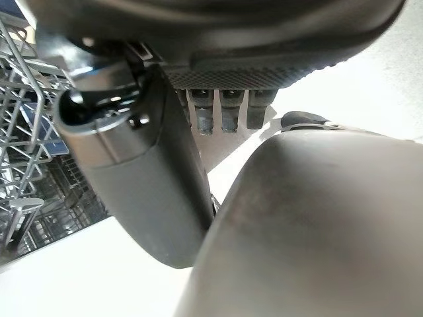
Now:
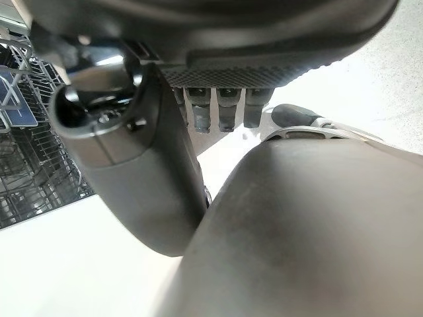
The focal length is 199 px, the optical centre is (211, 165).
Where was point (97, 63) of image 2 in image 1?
moved
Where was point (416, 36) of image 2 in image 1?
[416, 35]
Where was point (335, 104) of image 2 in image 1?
[343, 107]
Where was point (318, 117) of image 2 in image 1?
[326, 121]
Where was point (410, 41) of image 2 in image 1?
[411, 40]
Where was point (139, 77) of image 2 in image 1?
moved
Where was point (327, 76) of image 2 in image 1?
[332, 82]
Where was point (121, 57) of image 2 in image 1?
moved
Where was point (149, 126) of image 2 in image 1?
on the gripper
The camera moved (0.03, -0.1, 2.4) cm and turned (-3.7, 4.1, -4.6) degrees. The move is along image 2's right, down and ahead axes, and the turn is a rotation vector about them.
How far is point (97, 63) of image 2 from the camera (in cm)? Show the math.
Same point in image 1: it moved, so can't triangulate
Estimated depth ~ 4.8 cm
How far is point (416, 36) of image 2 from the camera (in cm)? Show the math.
Same point in image 1: (416, 35)
Lens distortion: too large to triangulate
Estimated depth ~ 48.1 cm
